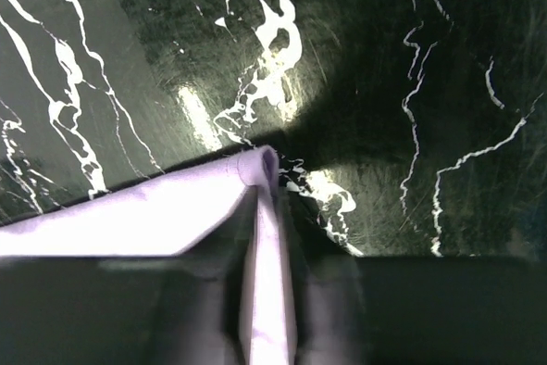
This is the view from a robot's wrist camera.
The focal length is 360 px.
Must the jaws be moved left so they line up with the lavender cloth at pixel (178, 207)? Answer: Yes
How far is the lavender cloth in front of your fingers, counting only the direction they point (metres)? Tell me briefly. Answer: Around 0.016 meters to go.
